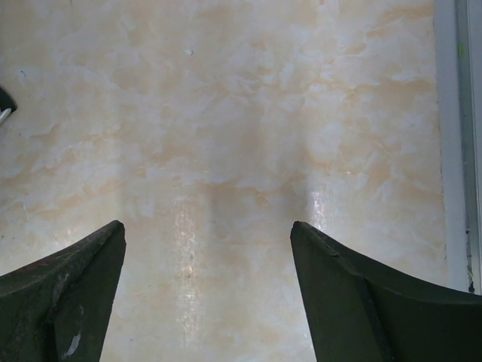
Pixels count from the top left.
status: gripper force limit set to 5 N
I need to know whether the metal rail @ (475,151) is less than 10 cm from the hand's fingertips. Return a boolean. false
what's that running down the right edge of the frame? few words A long grey metal-looking strip
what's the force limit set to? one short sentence The gripper force limit is set to 5 N.
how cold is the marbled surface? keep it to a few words Can't tell from a photo
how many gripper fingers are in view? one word Two
